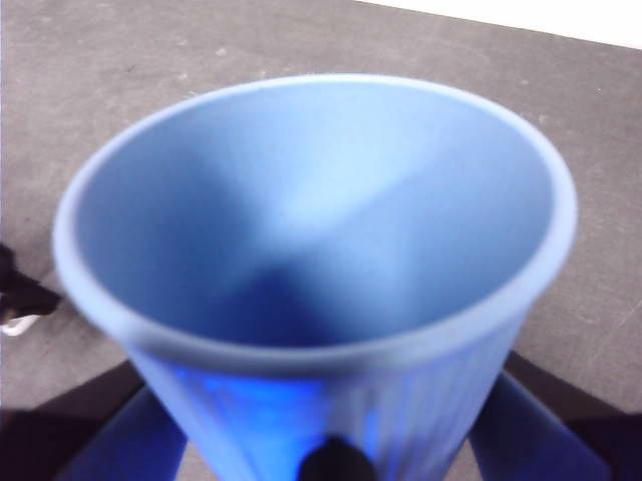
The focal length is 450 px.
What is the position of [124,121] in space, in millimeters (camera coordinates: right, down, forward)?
(-243, -140, 542)

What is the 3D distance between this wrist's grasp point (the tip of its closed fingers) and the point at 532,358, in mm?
279

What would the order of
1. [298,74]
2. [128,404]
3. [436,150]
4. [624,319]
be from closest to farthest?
[128,404], [436,150], [624,319], [298,74]

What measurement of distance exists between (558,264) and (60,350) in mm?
402

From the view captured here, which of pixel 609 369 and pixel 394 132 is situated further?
pixel 609 369

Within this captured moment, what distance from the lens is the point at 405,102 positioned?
0.101 m

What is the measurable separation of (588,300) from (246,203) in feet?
1.202

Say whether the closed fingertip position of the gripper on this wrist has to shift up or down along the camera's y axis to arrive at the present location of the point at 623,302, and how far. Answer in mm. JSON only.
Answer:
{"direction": "down", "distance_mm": 27}

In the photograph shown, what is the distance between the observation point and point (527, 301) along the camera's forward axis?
0.055 metres

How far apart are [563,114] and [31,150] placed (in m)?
0.612

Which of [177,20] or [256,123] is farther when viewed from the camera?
[177,20]

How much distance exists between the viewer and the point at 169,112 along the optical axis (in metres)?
0.094

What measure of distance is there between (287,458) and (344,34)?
2.217 feet

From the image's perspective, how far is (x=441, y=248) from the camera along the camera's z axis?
0.107 metres

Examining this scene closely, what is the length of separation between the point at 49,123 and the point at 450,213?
58.2 cm

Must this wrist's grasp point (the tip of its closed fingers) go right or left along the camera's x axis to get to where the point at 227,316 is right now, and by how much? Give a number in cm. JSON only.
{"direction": "left", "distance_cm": 2.7}

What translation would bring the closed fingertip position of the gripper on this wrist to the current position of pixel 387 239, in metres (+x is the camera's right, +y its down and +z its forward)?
(0.016, -0.026, -0.015)

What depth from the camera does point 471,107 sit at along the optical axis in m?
0.090

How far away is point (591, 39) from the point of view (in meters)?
0.624

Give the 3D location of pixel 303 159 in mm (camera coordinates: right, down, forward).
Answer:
(-6, -20, 113)

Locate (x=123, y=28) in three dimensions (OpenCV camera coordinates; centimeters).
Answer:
(-30.5, -31.3, 67.5)

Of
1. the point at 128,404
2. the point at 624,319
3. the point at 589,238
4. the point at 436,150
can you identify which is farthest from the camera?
the point at 589,238

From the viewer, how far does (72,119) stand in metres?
0.544

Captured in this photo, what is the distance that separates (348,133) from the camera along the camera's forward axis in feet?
0.360

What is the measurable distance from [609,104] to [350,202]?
557 millimetres

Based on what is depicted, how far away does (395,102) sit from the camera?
10.2 centimetres

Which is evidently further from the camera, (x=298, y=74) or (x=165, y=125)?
(x=298, y=74)
